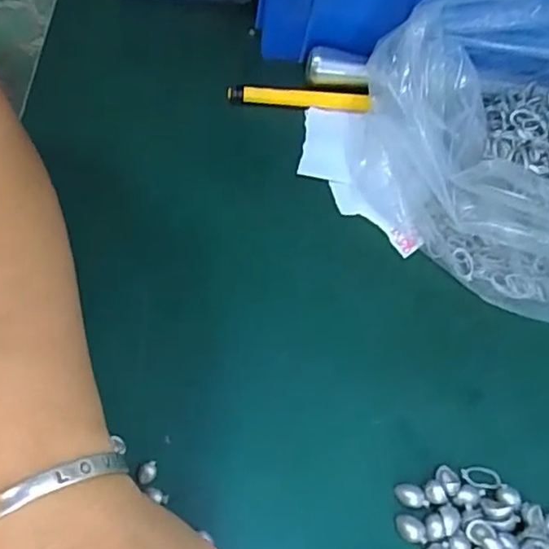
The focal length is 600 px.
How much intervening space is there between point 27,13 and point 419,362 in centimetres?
167.4

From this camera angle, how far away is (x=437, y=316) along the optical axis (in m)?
0.321

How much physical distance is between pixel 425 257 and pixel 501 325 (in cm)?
5.1

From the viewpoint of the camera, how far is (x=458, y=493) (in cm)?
26.8

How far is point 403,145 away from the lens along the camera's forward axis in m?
0.344

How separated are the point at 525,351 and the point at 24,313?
0.796 ft

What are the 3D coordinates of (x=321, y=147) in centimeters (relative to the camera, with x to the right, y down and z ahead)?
(2.5, -7.2, 35.4)

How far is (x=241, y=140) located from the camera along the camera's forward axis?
0.353m

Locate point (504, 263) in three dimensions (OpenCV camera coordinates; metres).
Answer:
(0.116, -0.005, 0.325)

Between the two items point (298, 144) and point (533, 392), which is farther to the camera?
point (298, 144)

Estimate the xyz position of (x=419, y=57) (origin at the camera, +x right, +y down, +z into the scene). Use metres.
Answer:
(0.068, -0.104, 0.305)

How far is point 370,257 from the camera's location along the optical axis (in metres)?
0.328

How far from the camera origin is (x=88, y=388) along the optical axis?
0.695 feet

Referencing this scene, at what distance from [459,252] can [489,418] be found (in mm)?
85

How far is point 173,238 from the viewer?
12.87 inches

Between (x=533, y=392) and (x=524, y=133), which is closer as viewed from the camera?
(x=533, y=392)

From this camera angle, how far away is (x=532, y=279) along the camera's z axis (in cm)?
32.5

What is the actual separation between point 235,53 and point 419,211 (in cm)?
15.4

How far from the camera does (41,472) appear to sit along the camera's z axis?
17.9cm

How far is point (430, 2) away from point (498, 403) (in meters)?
0.196
